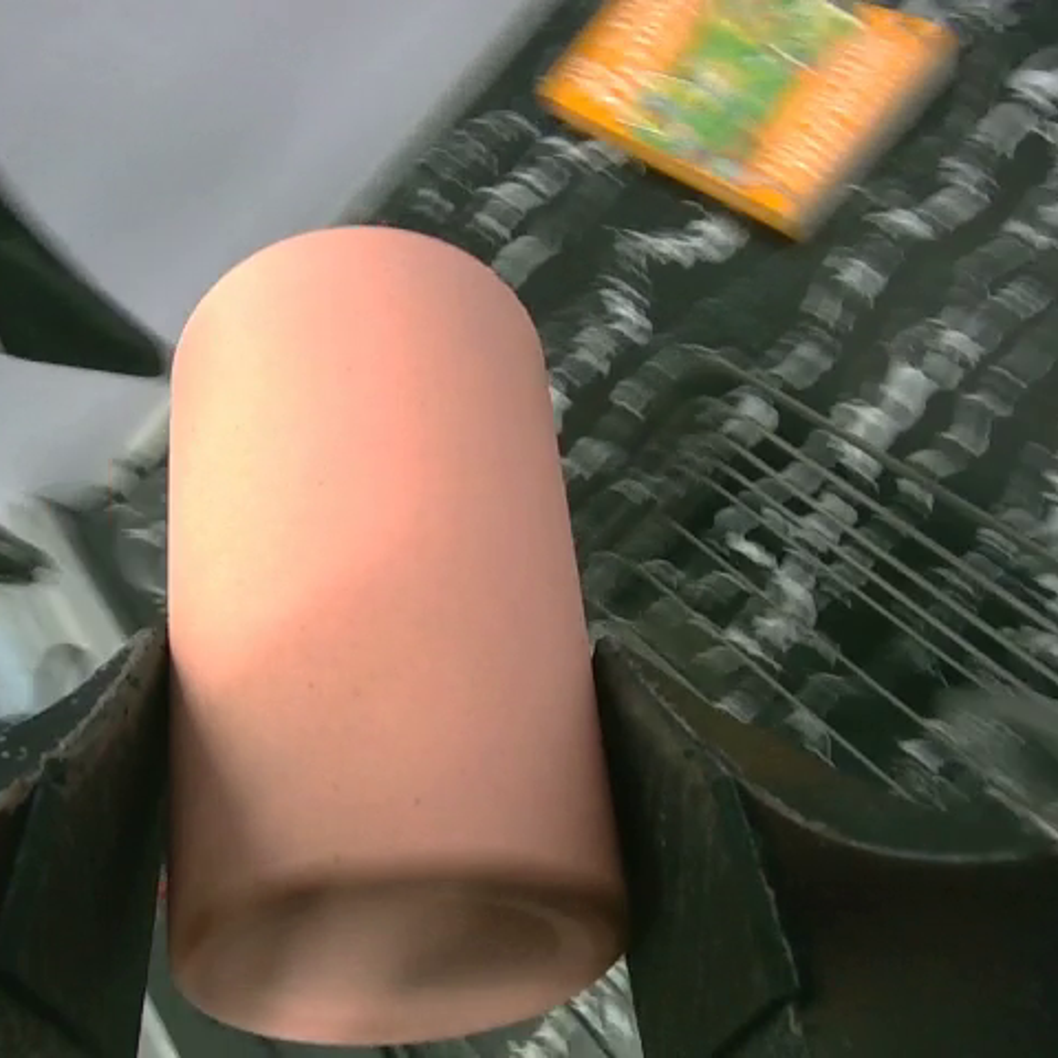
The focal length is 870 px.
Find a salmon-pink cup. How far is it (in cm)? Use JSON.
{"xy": [397, 860], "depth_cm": 9.6}
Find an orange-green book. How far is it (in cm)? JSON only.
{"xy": [759, 100], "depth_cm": 51.0}
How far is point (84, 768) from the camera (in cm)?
9.0
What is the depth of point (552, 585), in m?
0.126
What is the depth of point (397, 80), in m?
0.674
